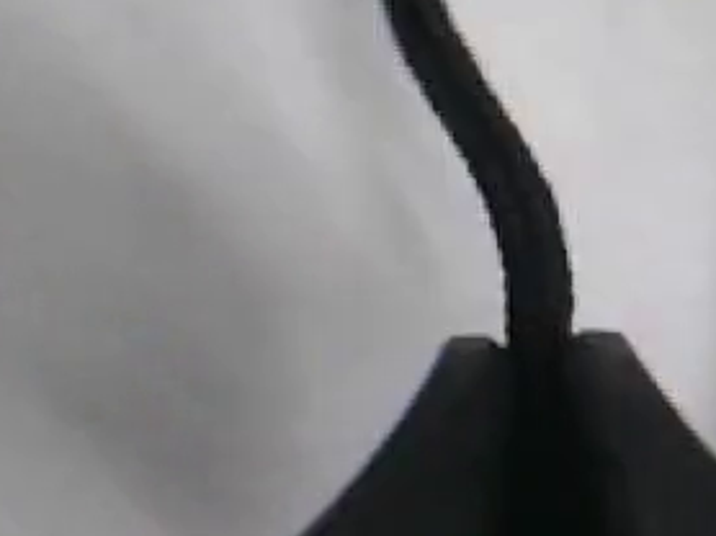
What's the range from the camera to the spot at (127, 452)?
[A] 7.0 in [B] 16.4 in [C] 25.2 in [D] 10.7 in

[A]

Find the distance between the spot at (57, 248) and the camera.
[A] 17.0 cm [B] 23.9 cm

[A]

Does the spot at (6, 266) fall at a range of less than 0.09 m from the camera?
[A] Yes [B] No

[B]

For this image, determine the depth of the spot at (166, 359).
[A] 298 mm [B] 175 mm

[B]

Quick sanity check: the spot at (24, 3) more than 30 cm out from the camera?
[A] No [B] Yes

[A]

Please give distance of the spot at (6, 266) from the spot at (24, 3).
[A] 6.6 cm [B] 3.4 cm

[B]

